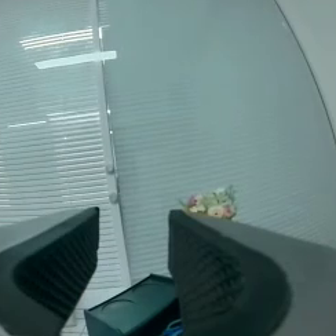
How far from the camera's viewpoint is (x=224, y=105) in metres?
0.870

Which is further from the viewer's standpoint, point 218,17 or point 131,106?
point 218,17

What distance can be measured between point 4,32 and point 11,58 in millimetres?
188

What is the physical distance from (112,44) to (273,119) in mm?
817

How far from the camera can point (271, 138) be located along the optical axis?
0.908 metres

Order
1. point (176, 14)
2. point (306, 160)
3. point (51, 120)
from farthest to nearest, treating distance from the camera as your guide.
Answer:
point (306, 160) → point (176, 14) → point (51, 120)

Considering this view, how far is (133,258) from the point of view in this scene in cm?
78.8

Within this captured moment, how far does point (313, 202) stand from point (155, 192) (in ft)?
2.462

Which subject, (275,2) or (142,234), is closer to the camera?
(142,234)

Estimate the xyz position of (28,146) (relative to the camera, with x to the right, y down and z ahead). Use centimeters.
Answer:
(-55.1, -5.8, 71.5)

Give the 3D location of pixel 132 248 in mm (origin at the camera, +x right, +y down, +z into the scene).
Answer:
(-123, 306, 789)

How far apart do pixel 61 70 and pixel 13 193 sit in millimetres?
554

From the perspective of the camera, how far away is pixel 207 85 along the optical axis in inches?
33.79

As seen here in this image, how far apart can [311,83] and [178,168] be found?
872mm

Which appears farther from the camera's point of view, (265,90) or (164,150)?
(265,90)

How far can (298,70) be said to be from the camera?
961 mm

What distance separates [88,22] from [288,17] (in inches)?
46.05

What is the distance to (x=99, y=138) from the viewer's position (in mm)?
772

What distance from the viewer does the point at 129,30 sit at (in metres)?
0.800

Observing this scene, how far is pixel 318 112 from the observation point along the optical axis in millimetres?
972

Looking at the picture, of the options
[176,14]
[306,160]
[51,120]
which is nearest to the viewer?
[51,120]

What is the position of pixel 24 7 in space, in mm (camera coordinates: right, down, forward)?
(-747, -802, 694)

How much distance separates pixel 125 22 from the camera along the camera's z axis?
0.796m
